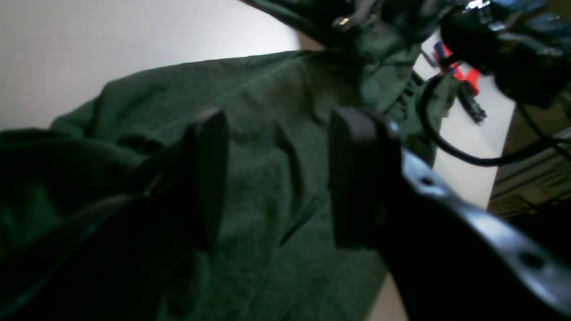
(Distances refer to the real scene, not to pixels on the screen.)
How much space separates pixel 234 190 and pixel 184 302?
7.9cm

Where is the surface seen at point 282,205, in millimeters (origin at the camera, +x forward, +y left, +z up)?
(243, 2, -34)

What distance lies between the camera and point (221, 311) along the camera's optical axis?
18.4 centimetres

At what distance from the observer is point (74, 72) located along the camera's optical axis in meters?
0.218

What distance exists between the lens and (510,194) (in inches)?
30.27

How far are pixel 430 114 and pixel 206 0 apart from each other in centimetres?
32.2

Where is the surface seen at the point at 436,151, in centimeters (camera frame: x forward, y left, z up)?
(42.7, -20.0, 1.2)

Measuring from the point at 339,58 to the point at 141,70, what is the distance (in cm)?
23.1

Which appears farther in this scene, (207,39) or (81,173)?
(207,39)

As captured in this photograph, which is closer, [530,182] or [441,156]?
[441,156]

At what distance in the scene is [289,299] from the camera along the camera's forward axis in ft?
0.681

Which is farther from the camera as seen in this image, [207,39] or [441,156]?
[441,156]

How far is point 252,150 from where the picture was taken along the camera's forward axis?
26.0cm

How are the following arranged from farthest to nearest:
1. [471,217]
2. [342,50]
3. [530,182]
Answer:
1. [530,182]
2. [342,50]
3. [471,217]

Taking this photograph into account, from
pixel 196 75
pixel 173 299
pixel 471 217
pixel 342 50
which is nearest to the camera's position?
pixel 471 217

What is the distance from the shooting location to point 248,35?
345mm

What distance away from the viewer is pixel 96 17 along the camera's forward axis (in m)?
0.251

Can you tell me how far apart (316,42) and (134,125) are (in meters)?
0.270

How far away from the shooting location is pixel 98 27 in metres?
0.248

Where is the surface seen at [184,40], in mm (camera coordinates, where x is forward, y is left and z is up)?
(290, 89, 106)

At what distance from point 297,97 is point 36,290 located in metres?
0.288

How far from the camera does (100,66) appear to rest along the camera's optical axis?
23.1 centimetres

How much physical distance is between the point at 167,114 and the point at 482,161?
43.1 centimetres
